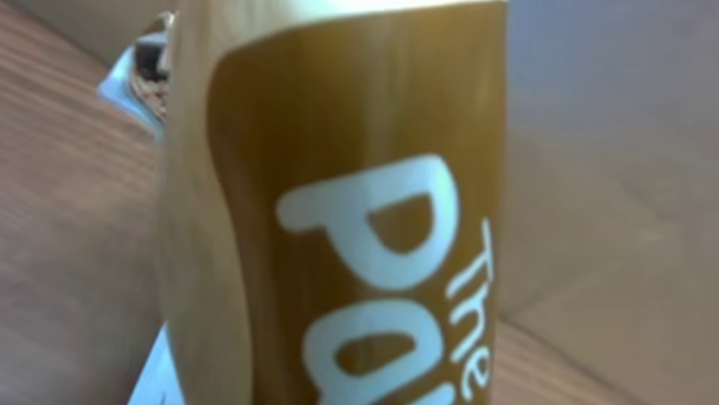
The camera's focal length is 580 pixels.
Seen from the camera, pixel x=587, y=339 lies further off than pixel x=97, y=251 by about 0.081 meters.
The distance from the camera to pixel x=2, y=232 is 0.253 meters.
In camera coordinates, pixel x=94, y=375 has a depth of 0.240 meters.
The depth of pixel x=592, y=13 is 0.207 meters.
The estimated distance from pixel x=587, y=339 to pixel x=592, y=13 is 0.213 meters.
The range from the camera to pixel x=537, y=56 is 0.228 meters.
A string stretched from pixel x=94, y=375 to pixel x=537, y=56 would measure 0.221 meters.
